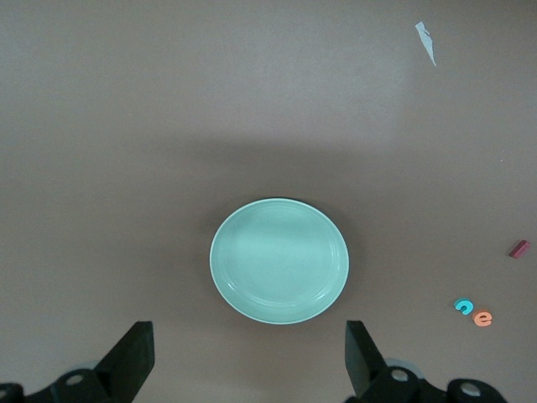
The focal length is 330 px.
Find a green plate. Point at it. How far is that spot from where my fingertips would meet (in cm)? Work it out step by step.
Where the fingertips would meet: pixel (250, 328), depth: about 16.4 cm
Green plate: pixel (278, 258), depth: about 47.8 cm
Forward = object depth - fingertip depth = 47.8 - 16.4 = 31.4 cm
Right of the fingertips: about 2.2 cm
Down from the fingertips: about 1.6 cm
Straight-line distance = sqrt(forward^2 + right^2 + down^2) = sqrt(31.4^2 + 2.2^2 + 1.6^2) = 31.5 cm
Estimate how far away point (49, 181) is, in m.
0.47
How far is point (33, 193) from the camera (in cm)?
47.8
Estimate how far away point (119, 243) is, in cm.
49.4
